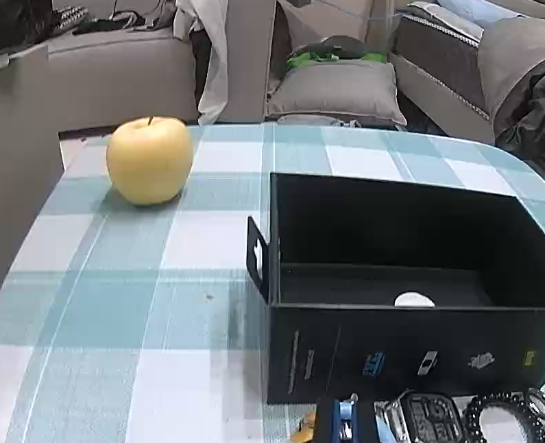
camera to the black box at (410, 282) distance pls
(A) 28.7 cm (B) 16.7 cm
(A)
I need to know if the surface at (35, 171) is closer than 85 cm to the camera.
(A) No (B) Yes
(B)
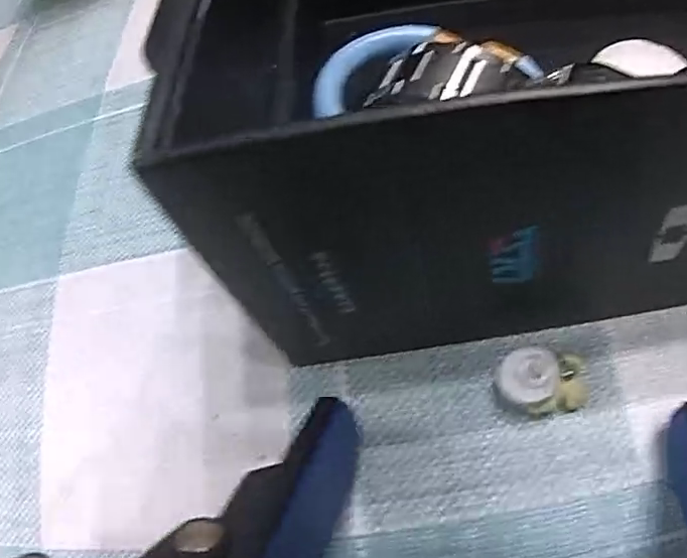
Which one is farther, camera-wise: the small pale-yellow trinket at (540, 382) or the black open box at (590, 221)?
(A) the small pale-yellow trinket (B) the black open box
(A)
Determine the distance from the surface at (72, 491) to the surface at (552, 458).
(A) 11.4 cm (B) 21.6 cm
(A)
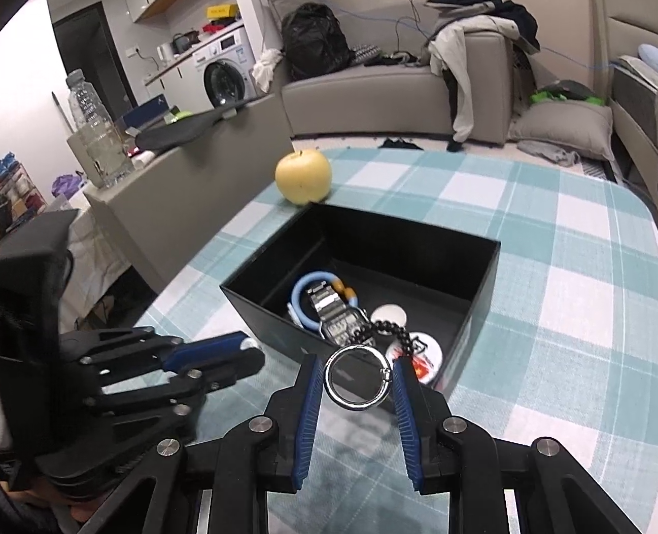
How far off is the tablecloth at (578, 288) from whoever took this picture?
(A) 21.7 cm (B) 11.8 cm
(A)
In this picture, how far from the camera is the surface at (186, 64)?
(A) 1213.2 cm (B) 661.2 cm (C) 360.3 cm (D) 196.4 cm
(D)
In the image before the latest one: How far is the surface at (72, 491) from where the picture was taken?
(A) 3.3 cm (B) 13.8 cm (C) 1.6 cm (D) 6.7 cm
(B)
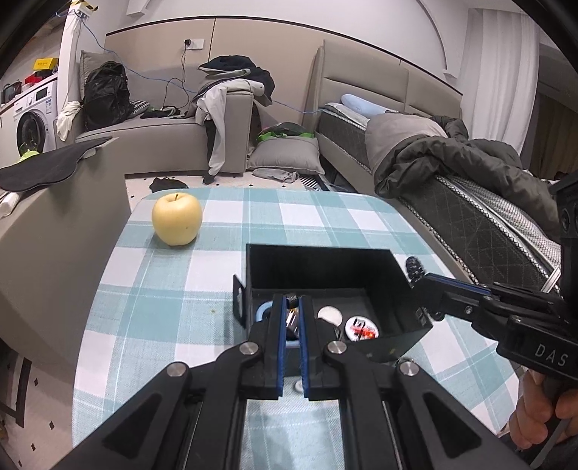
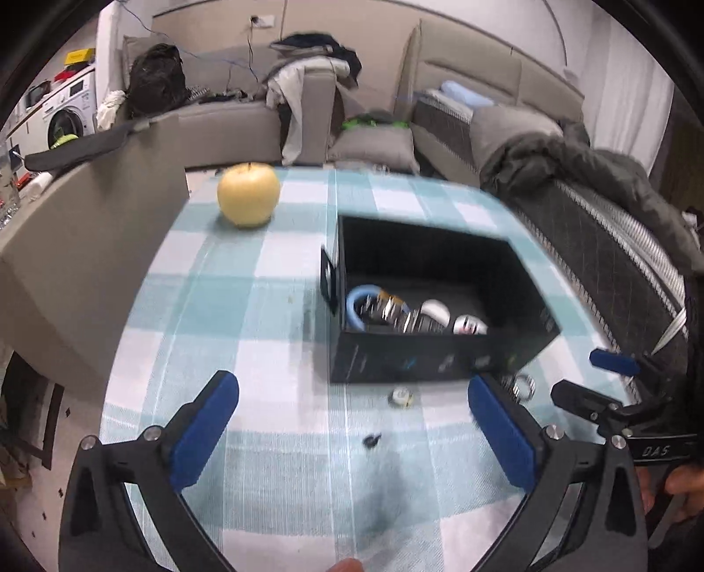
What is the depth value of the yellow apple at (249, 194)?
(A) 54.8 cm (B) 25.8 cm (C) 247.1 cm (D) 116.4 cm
(B)
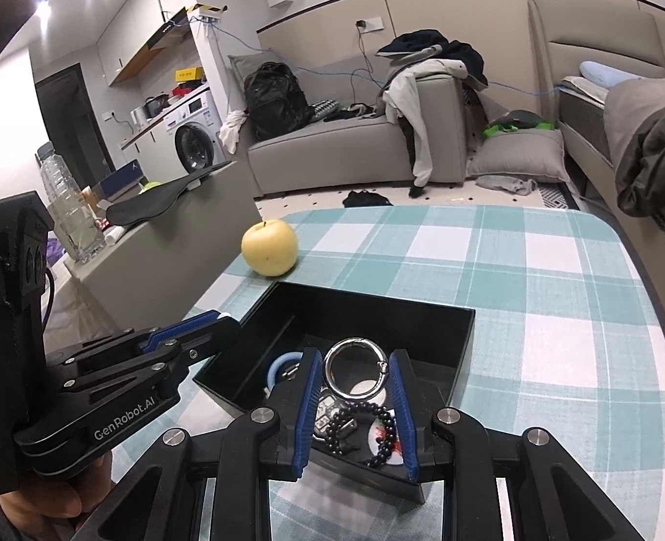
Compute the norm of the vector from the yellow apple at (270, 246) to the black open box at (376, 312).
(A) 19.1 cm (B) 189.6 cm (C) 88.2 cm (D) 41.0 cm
(A)
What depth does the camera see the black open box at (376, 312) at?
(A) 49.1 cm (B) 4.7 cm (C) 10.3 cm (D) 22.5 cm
(D)
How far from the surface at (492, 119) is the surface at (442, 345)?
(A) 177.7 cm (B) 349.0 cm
(A)
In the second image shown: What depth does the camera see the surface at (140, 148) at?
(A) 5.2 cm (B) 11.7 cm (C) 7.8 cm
(C)
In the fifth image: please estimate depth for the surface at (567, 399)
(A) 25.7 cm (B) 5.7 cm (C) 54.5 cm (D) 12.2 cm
(D)
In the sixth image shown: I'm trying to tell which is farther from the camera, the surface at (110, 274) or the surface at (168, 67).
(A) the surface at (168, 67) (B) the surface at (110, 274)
(A)
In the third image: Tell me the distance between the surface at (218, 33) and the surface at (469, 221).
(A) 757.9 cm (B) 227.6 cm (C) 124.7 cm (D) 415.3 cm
(B)
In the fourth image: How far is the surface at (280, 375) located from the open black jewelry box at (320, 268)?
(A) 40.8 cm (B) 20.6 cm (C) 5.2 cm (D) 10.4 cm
(B)
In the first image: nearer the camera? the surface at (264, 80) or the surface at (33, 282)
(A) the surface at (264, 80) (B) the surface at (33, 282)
(B)
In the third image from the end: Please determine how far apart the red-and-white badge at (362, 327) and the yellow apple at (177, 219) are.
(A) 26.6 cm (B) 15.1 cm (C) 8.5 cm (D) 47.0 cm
(A)
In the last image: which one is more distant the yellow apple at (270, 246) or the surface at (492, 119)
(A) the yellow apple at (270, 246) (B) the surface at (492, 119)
(B)
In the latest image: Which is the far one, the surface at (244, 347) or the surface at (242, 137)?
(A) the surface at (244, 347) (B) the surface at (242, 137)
(B)
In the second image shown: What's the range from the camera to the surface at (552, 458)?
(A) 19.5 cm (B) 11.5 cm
(B)
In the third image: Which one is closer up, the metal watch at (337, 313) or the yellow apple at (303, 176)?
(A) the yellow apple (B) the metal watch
(B)
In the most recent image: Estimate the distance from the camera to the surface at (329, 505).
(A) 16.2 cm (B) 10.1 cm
(A)
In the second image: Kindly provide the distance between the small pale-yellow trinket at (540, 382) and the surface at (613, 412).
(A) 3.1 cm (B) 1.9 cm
(B)
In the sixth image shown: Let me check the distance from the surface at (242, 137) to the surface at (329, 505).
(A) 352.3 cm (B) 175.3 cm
(B)
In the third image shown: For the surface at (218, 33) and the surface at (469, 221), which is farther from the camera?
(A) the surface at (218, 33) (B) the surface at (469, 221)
(A)
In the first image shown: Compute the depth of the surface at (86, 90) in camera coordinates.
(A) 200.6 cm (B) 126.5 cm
(B)
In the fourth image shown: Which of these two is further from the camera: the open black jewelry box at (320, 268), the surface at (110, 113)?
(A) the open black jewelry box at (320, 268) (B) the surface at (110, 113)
(B)
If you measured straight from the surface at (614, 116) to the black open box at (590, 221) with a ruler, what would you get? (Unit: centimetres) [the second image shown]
2.4 cm.
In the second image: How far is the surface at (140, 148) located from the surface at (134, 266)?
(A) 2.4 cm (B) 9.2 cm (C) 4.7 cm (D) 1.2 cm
(B)
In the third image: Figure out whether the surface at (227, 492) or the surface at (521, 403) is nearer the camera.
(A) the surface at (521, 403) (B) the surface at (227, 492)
(B)
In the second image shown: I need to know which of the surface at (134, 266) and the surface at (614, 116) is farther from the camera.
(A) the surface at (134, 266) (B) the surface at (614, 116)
(A)
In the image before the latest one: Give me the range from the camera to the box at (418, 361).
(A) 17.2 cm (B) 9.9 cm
(A)
